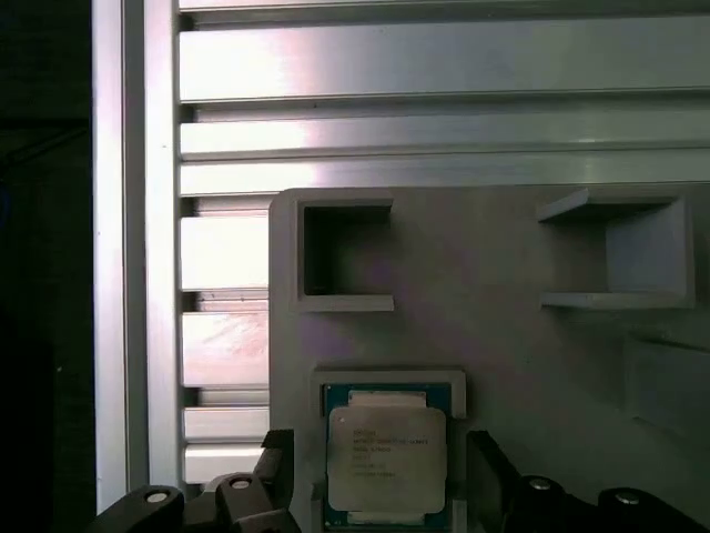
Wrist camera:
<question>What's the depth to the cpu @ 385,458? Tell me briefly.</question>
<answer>The cpu @ 385,458 is at a depth of 6.3 in.</answer>
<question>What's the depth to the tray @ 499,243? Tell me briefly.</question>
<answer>The tray @ 499,243 is at a depth of 6.9 in.</answer>
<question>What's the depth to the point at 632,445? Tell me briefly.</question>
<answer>The point at 632,445 is at a depth of 6.8 in.</answer>
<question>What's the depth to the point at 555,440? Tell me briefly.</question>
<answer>The point at 555,440 is at a depth of 6.8 in.</answer>
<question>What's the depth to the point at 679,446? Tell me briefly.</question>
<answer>The point at 679,446 is at a depth of 6.8 in.</answer>
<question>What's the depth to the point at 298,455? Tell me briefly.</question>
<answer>The point at 298,455 is at a depth of 6.7 in.</answer>
